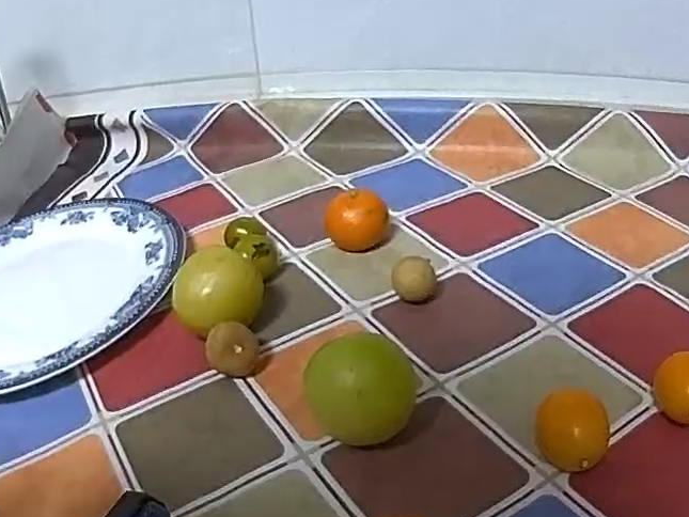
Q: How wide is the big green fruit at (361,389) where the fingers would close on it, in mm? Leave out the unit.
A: 48
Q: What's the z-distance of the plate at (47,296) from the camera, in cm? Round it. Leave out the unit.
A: 39
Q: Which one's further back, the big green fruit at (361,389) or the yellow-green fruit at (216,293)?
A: yellow-green fruit
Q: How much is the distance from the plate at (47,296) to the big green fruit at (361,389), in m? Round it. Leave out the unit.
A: 0.26
